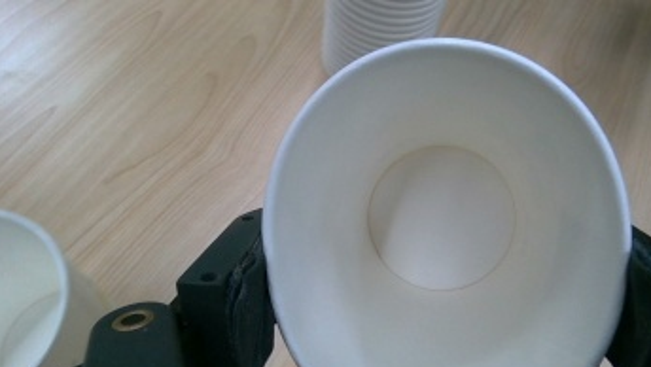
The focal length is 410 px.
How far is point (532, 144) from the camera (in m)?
0.09
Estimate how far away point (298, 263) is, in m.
0.09
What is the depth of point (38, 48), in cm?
26.1
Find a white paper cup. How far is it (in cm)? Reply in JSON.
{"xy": [445, 235], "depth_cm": 12.8}
